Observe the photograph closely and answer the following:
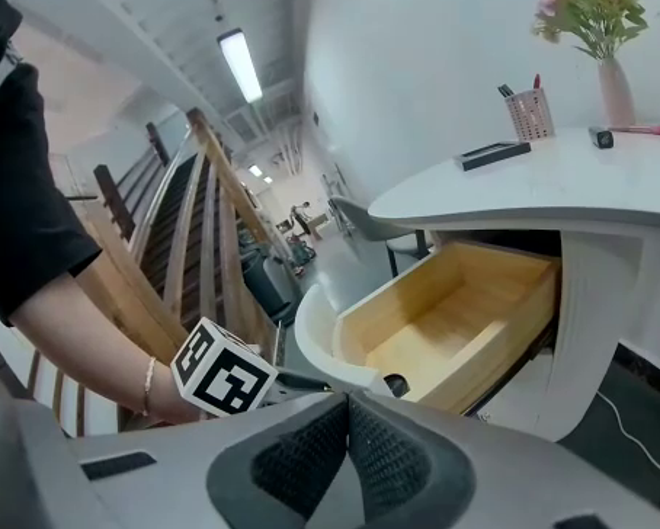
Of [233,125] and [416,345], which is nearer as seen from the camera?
[416,345]

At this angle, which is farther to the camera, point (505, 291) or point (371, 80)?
point (371, 80)

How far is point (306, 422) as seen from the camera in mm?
71

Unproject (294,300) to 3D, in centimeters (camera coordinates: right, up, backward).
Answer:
(-35.7, -35.3, -216.8)

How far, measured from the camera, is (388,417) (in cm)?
7.1

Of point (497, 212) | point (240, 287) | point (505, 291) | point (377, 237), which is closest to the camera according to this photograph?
point (497, 212)

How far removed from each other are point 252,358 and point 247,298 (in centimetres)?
152.2

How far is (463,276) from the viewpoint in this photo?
0.420 metres

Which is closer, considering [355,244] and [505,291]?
[505,291]

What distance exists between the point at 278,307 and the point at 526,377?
1.910 metres

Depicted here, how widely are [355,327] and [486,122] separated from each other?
2.845 feet

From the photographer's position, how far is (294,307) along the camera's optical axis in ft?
6.875

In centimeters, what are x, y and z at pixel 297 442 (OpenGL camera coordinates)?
(-1.3, -6.3, -6.4)

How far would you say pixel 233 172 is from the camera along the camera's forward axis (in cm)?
242.7

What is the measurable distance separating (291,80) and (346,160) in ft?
4.645

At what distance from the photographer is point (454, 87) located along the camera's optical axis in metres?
0.674

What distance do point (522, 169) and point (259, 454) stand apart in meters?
0.328

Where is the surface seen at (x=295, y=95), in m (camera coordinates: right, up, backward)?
(-0.560, 2.631, -2.998)

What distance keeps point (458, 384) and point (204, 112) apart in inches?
136.61

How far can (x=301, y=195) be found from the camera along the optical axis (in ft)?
13.632

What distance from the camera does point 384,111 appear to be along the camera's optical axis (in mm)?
1269

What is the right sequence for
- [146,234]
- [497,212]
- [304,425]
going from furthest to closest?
[146,234], [497,212], [304,425]

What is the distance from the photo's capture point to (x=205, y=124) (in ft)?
7.029
